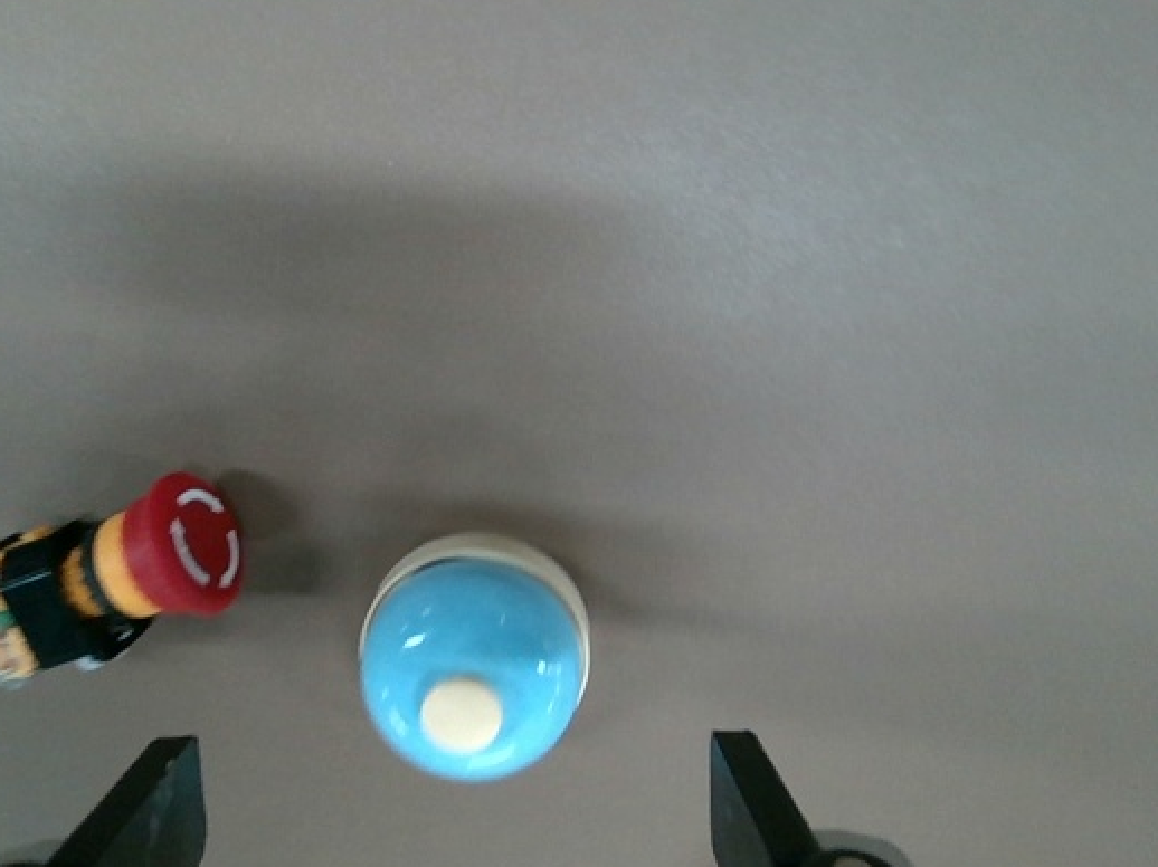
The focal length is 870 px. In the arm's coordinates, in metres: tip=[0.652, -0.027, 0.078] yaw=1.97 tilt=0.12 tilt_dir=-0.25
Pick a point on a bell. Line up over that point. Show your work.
Bell: at (475, 658)
Going straight down, the gripper lands at: (481, 633)
Offset right in the picture ≈ -0.001 m
Offset up in the picture ≈ -0.006 m
Picture right, in the arm's axes = (cos(yaw), sin(yaw)) = (cos(1.97), sin(1.97)) = (-0.389, 0.921)
Picture up, in the arm's axes = (-sin(yaw), cos(yaw)) = (-0.921, -0.389)
Move = offset right × picture right + offset up × picture up = -0.001 × (-0.389, 0.921) + (-0.006) × (-0.921, -0.389) = (0.006, 0.001) m
Goal = tip + move = (0.652, -0.027) + (0.006, 0.001) = (0.658, -0.026) m
Length of the move = √(0.006² + 0.001²) = 0.006 m
Lined up to begin with (within 0.02 m)? 0.006 < 0.02, so yes
